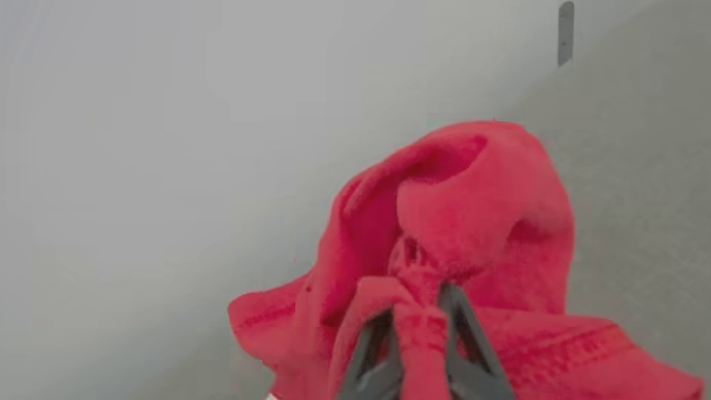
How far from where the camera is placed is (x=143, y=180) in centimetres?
46.3

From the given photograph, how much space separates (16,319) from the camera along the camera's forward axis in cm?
46.5

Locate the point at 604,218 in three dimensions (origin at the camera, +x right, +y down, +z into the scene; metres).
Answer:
(0.203, 0.015, 0.392)

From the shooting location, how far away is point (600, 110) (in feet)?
1.525

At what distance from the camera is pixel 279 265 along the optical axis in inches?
23.30

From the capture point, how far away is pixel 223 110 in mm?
469

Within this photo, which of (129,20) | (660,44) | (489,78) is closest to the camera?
(129,20)

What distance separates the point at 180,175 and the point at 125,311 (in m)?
0.150

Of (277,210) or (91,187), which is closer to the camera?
(91,187)

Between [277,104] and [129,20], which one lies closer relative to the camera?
[129,20]

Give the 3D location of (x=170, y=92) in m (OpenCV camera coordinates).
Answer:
(-0.148, -0.087, 0.437)

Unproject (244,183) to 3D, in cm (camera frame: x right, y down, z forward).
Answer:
(-10.6, -1.6, 51.5)

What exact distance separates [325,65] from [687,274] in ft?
1.188

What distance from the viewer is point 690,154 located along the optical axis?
39.8 centimetres

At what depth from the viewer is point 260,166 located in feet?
1.691

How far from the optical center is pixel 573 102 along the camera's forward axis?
1.586 feet

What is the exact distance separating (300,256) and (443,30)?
300 mm

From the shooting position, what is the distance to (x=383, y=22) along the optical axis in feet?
1.661

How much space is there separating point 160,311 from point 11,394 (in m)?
0.143

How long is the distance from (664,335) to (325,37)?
0.379 metres

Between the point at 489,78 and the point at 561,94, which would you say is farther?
the point at 489,78

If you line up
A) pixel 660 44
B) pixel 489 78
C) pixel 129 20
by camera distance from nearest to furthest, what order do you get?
pixel 129 20 < pixel 660 44 < pixel 489 78

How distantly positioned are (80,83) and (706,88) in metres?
0.527
